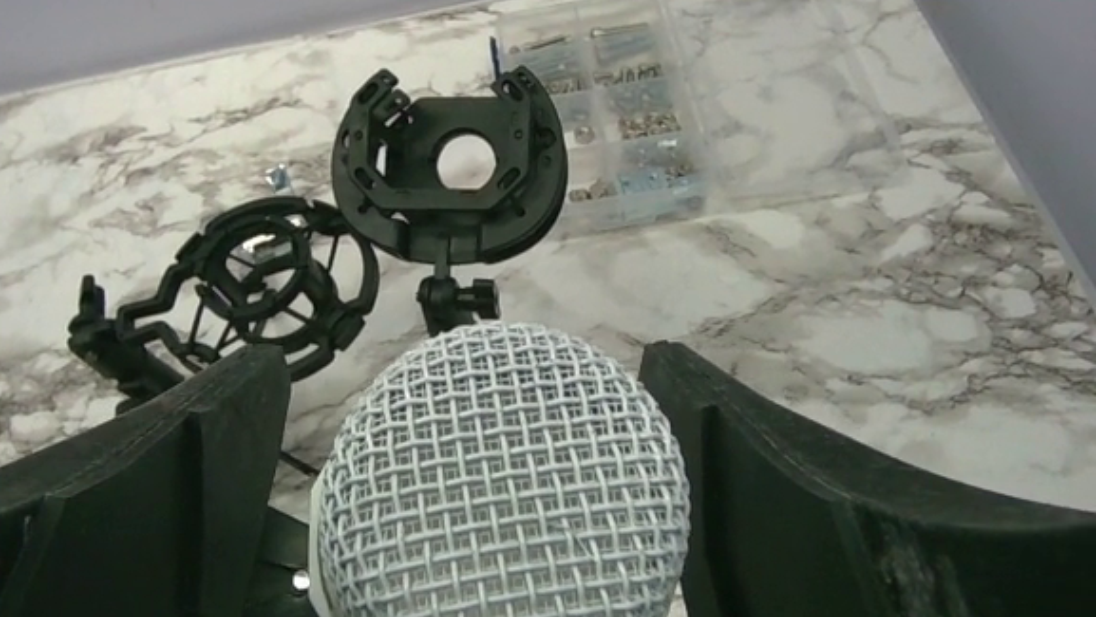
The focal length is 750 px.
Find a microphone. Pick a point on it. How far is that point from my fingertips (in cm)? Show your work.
Where the fingertips would meet: pixel (462, 362), depth ≈ 14.9 cm
Microphone: pixel (502, 492), depth ≈ 7.8 cm
Ahead = object depth − fingertip depth = 7.8 − 14.9 = -7.1 cm
Right of the fingertips ≈ 0.7 cm
Down from the fingertips ≈ 0.4 cm
Total distance = √(ahead² + right² + down²) = √((-7.1)² + 0.7² + 0.4²) = 7.1 cm
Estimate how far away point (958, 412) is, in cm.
44.7
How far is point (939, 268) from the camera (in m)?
0.493
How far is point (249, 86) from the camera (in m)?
0.667
